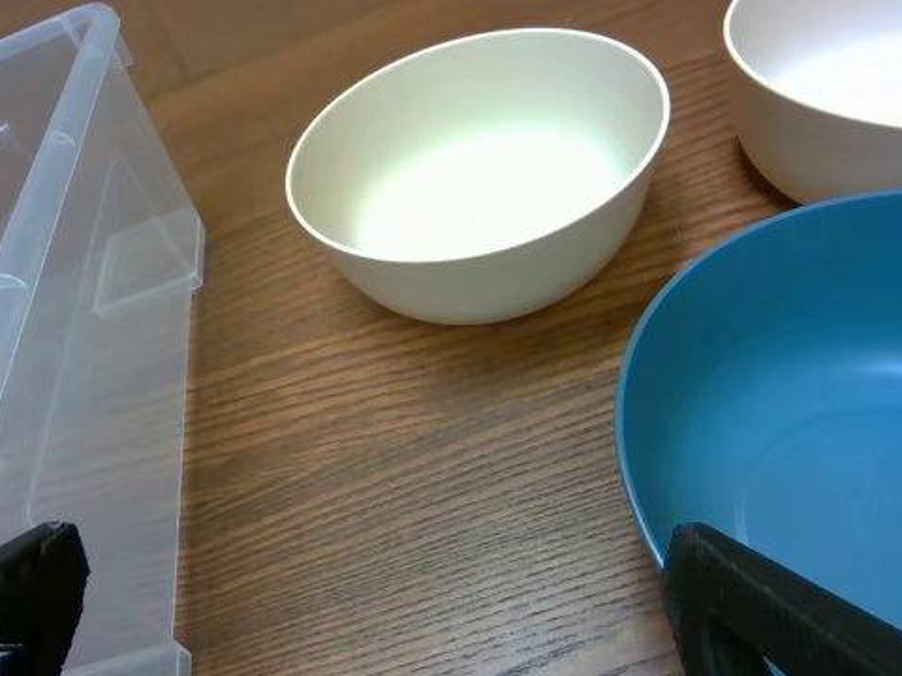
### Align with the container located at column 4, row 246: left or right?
left

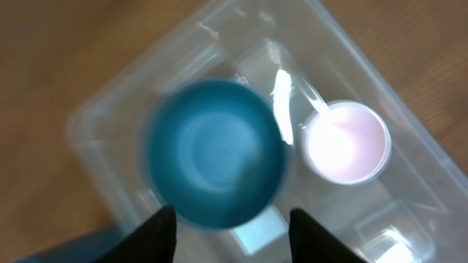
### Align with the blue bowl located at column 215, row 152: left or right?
left

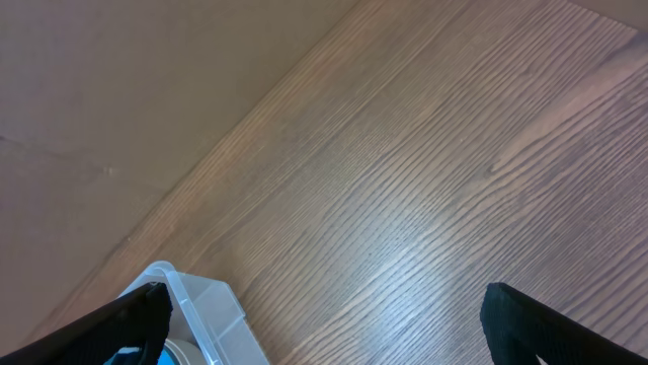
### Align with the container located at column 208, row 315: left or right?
left

